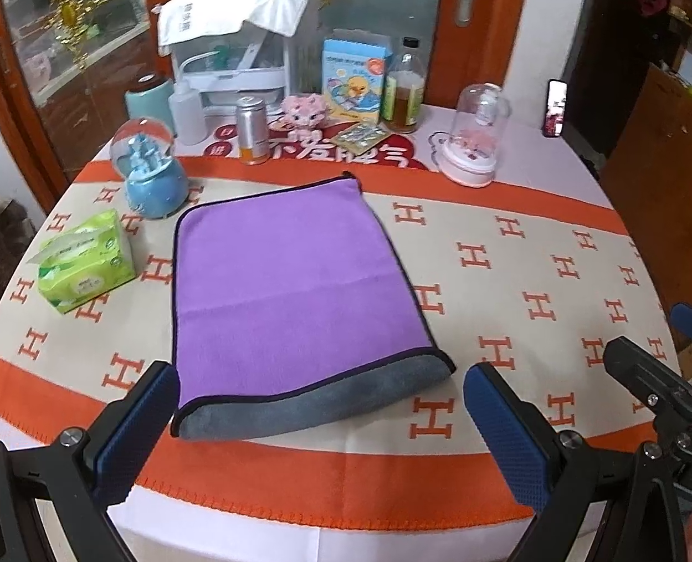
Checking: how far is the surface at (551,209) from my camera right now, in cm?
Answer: 55.5cm
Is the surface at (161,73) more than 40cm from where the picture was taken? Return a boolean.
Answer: True
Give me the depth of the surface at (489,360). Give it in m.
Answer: 0.375m
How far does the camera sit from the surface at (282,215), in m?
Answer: 0.472m
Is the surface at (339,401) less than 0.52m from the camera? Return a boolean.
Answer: True
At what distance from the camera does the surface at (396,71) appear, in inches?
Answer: 21.7in
